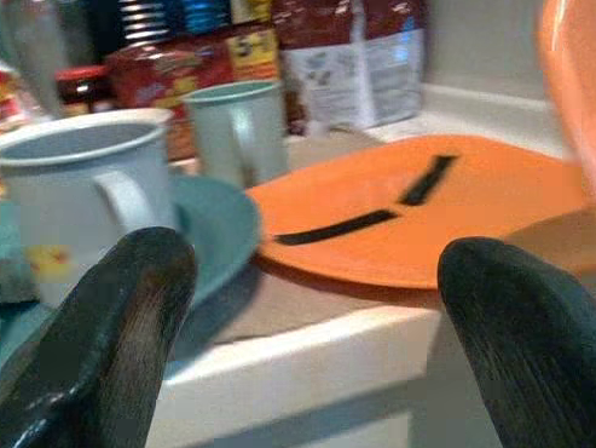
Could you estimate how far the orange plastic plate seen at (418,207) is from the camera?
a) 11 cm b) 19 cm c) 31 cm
c
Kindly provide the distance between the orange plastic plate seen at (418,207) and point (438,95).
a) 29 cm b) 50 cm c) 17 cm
a
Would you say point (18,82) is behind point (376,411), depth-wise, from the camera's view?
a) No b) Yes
b
